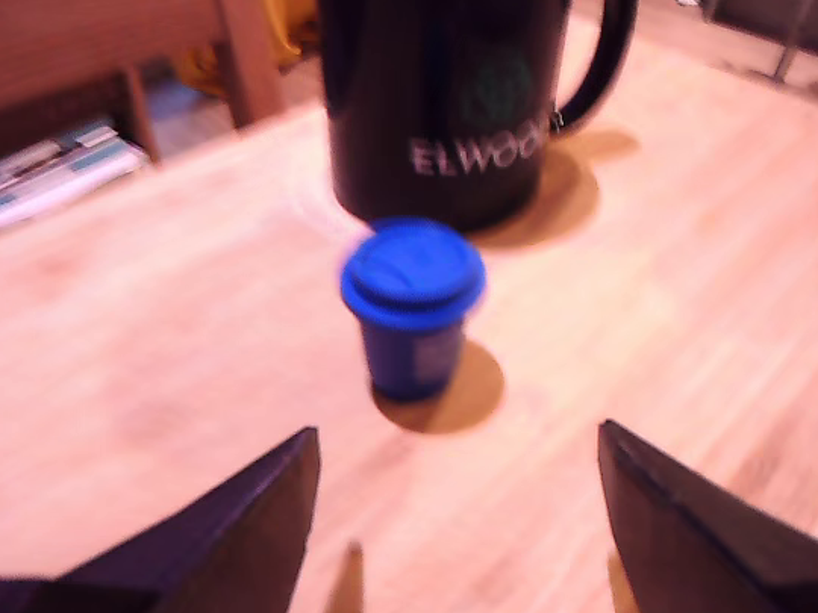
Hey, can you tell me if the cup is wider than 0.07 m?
No
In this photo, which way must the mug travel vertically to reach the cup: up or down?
Down
